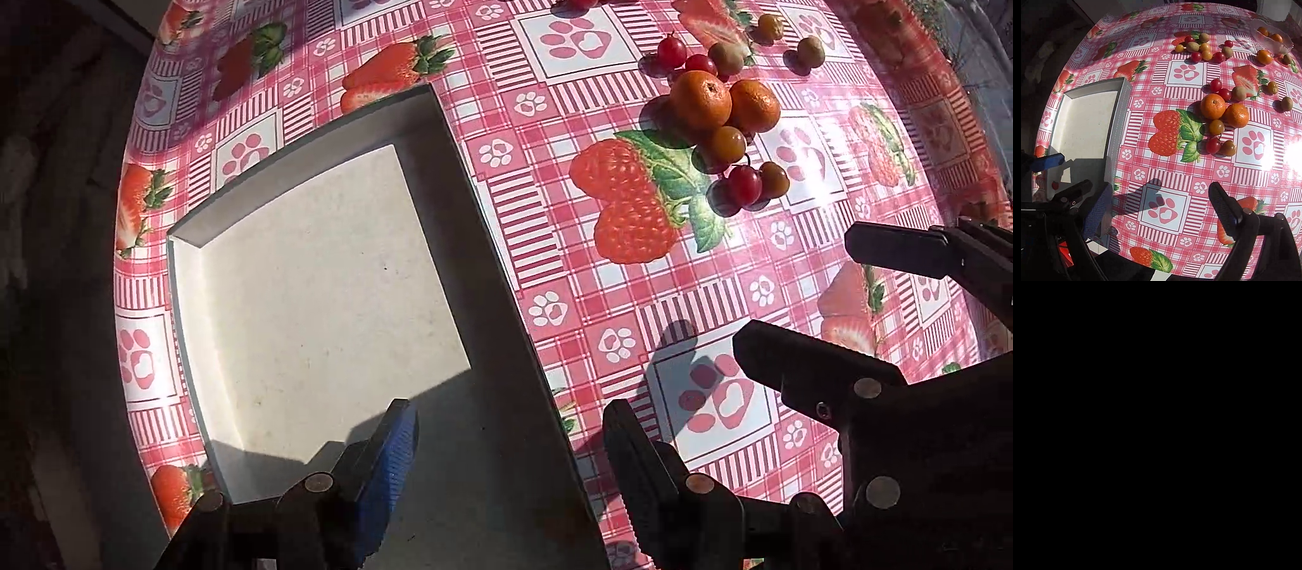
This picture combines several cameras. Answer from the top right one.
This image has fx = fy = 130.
- Camera-to-red cherry tomato at (1055, 185) range (m)?
- ~0.253 metres.
- Report the depth value at the surface at (1245, 101). I need it in m.
- ~0.191 metres.
- Tell me if the surface at (1229, 61) is nearer to the camera than 0.43 metres. (yes/no)
- Yes.
- Next, the distance between the surface at (1187, 98) and the red cherry tomato at (1055, 185). I need it in m.
- ~0.376 metres.
- How far does the camera sit from the surface at (1160, 142) (m)?
- ~0.214 metres.
- Quick one: depth of the surface at (1181, 199) (m)?
- ~0.186 metres.
